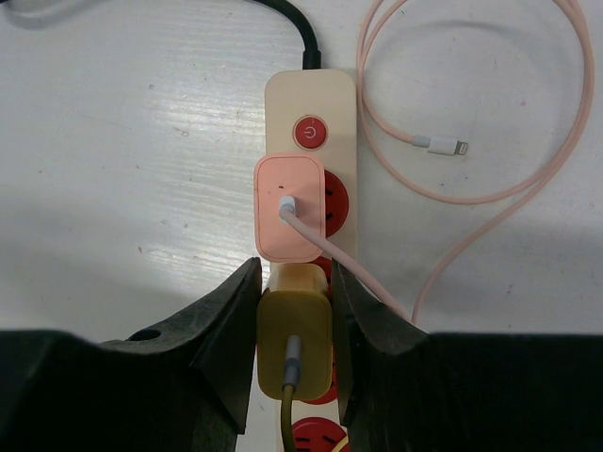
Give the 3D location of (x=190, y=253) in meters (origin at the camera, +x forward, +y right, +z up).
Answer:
(0.226, -0.072, -0.018)

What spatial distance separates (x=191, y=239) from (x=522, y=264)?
0.194 meters

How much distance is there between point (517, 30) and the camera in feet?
0.638

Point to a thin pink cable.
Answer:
[362,75]

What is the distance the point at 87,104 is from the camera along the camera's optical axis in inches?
8.69

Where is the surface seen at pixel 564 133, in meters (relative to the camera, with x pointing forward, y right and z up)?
(0.198, 0.139, 0.049)

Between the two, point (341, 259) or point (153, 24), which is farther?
point (153, 24)

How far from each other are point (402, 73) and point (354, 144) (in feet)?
0.183

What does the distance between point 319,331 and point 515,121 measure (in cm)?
18.2

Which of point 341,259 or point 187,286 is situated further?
point 187,286

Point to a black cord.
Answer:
(310, 39)

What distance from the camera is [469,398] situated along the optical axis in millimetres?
30

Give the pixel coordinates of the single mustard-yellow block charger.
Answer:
(294, 315)

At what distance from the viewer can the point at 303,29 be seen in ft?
0.643

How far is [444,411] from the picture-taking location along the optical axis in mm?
30

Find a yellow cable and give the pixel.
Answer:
(286, 414)

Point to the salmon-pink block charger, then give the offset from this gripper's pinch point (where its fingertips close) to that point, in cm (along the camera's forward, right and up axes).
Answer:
(274, 237), offset (-0.7, -0.8, 1.3)

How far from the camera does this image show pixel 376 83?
204mm

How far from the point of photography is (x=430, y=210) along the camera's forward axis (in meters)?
0.210

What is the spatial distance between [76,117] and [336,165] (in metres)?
0.163

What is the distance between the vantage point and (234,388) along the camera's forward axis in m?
0.050
